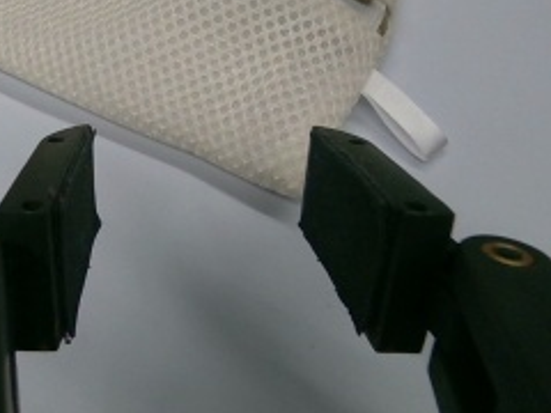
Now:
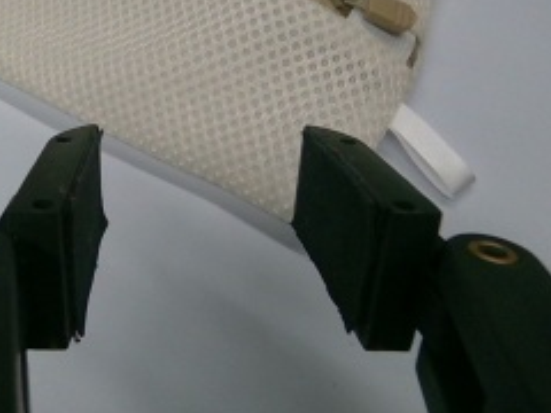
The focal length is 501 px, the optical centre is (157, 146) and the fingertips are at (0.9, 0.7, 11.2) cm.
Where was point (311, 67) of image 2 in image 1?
[283, 33]
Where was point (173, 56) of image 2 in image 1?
[145, 24]
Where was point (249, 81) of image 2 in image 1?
[221, 48]
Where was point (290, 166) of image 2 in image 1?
[265, 131]
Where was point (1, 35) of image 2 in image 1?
out of view
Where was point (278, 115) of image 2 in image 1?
[251, 81]
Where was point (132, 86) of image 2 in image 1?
[103, 56]
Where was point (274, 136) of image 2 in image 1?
[247, 101]
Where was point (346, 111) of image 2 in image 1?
[318, 75]
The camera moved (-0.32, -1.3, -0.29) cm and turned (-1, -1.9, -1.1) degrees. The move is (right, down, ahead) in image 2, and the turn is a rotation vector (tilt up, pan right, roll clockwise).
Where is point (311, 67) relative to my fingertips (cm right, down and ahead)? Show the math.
In image 1: (283, 33)
Lens distortion: small
With the camera's turn undone = (283, 33) rotated by (1, 1.9, 1.1) degrees = (304, 25)
Parallax in y = 25 − 67 = -42 px
Pixels from centre = 25 − 146 = -121 px
Depth = (focal length × move down − pixels from centre × move ahead) ÷ parallax = (501 × (-1.3) − (-121) × (-0.29)) ÷ (-42) = (-651.3 − 35.09) ÷ (-42) = -686.39 ÷ (-42) = 16.3 cm
Right of the camera = (x − centre x) × depth ÷ focal length = (311 − 157) × 16.3 ÷ 501 = 5.0 cm
Down from the camera = (y − centre y) × depth ÷ focal length = (67 − 146) × 16.3 ÷ 501 = -2.6 cm
Offset = (right, down, depth) − fingertips = (5.0, -2.6, 16.3) − (0.9, 0.7, 11.2) = (4.1, -3.3, 5.1) cm
Would closing now pinch that exact spot? no
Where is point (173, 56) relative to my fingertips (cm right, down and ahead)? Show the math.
In image 1: (145, 24)
Lens distortion: small
With the camera's turn undone = (145, 24) rotated by (1, 1.9, 1.1) degrees = (164, 15)
Parallax in y = 15 − 56 = -41 px
Pixels from centre = 15 − 146 = -131 px
Depth = (focal length × move down − pixels from centre × move ahead) ÷ parallax = (501 × (-1.3) − (-131) × (-0.29)) ÷ (-41) = (-651.3 − 37.99) ÷ (-41) = -689.29 ÷ (-41) = 16.8 cm
Right of the camera = (x − centre x) × depth ÷ focal length = (173 − 157) × 16.8 ÷ 501 = 0.5 cm
Down from the camera = (y − centre y) × depth ÷ focal length = (56 − 146) × 16.8 ÷ 501 = -3.0 cm
Offset = (right, down, depth) − fingertips = (0.5, -3.0, 16.8) − (0.9, 0.7, 11.2) = (-0.4, -3.7, 5.6) cm
Would closing now pinch that exact spot? no
